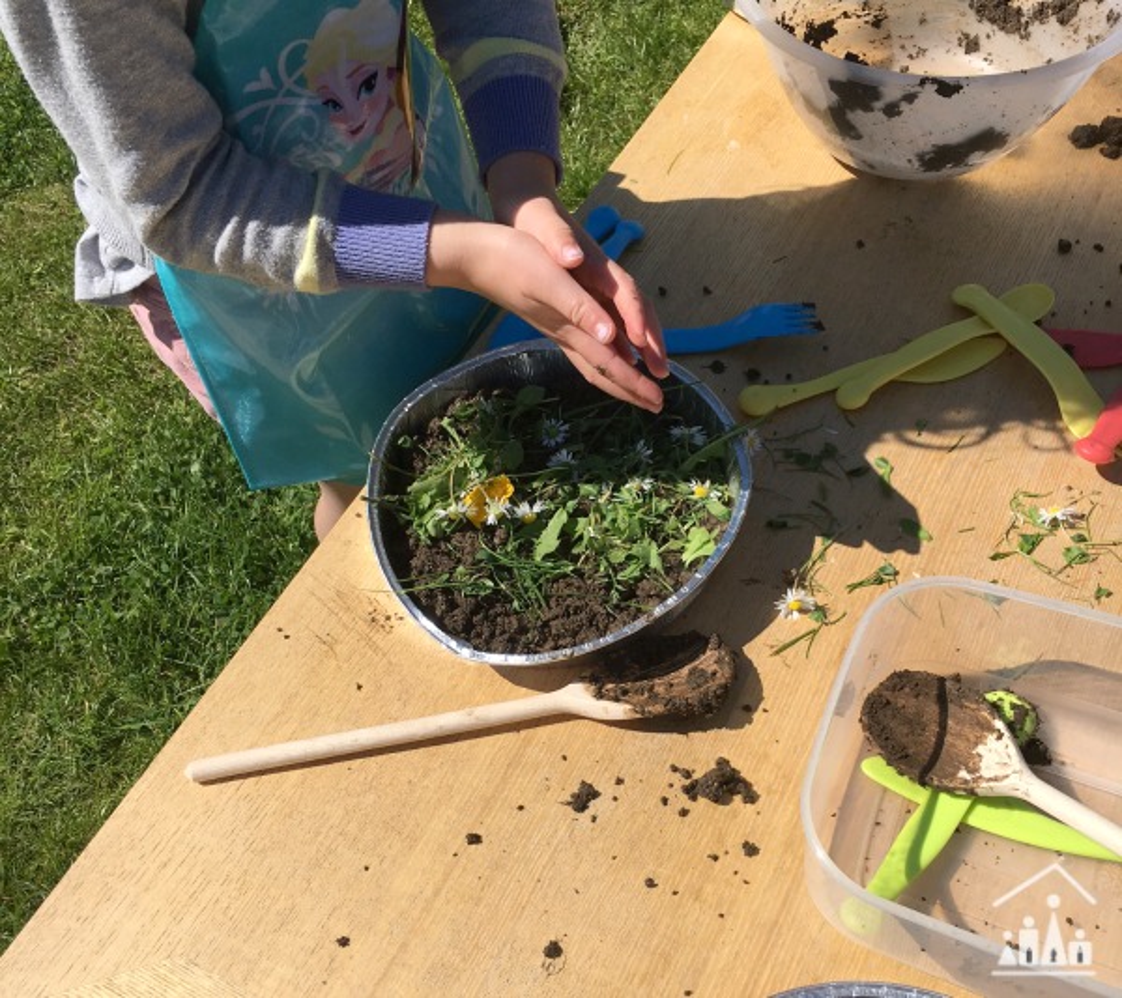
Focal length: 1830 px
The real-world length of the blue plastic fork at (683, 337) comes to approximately 182mm.
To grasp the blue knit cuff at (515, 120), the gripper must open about 55mm.
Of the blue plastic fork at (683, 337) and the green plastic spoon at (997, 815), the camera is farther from the blue plastic fork.
